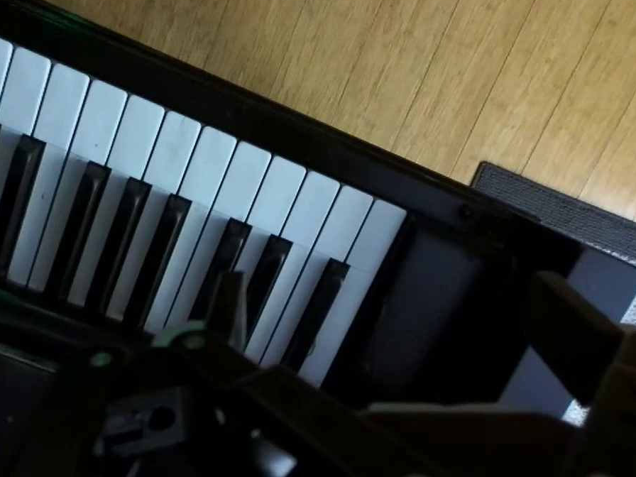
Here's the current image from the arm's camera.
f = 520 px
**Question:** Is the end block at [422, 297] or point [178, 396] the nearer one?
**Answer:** Point [178, 396].

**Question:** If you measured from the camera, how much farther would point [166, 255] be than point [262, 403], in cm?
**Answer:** 24.8 centimetres.

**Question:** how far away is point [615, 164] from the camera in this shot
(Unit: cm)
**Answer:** 113.4 centimetres.

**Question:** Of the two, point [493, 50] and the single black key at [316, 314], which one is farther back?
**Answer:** Point [493, 50].

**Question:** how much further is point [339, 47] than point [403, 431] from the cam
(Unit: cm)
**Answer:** 96.6 centimetres.

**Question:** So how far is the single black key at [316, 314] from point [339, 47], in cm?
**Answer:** 83.0 centimetres.

